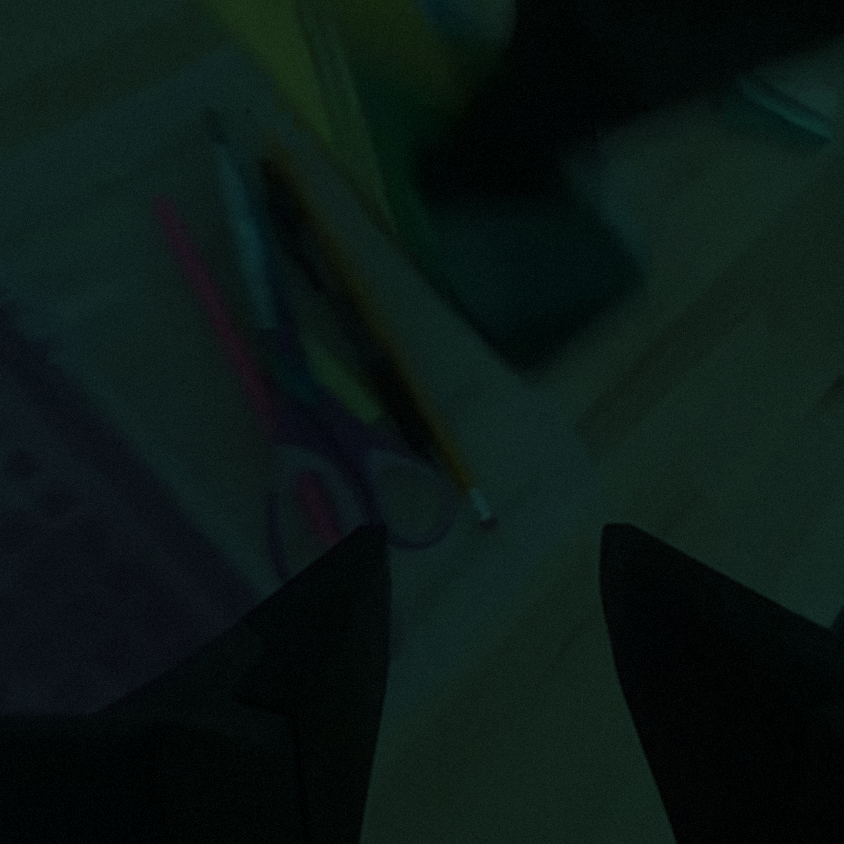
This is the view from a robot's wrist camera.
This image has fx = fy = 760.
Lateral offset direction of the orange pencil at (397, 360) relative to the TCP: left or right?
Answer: left
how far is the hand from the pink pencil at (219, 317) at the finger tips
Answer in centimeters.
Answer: 19.5
